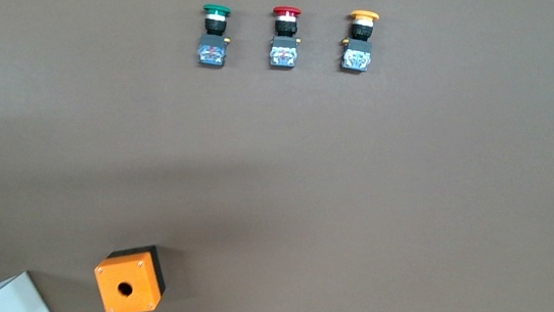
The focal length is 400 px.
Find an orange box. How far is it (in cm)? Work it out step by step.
Position in the image: (129, 275)
Opposite edges: (99, 290), (160, 274)
Apparent span = sqrt((160 - 99)**2 + (290 - 274)**2) = 63 px
Actual span ~ 8.7 cm
Depth = focal length * actual span / apparent span = 400 * 8.7 / 63 = 55.2 cm
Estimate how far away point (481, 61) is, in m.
0.572
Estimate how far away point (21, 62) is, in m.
0.567
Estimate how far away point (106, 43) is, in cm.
56.3
